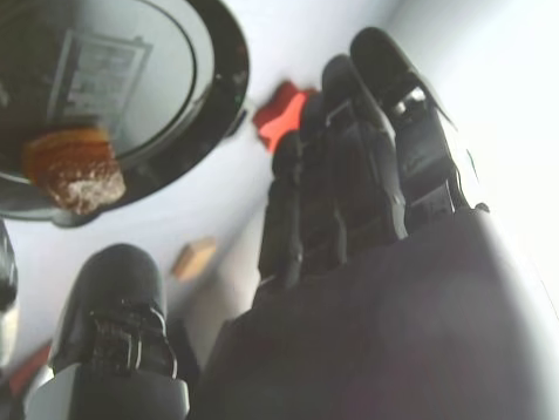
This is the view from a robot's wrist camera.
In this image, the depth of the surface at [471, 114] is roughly two hundred seventy-three millimetres.
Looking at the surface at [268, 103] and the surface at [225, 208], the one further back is the surface at [225, 208].
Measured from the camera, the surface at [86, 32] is one hundred fifty-four millimetres away.
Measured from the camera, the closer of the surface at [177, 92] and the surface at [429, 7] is the surface at [177, 92].
